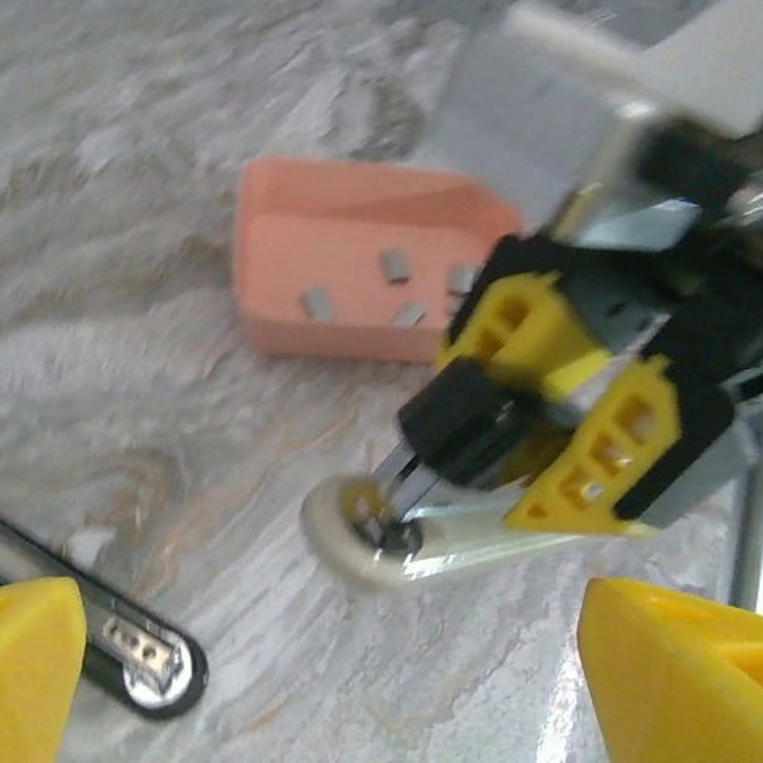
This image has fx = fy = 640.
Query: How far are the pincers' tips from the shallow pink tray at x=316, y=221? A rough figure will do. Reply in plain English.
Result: My estimate: 37 centimetres.
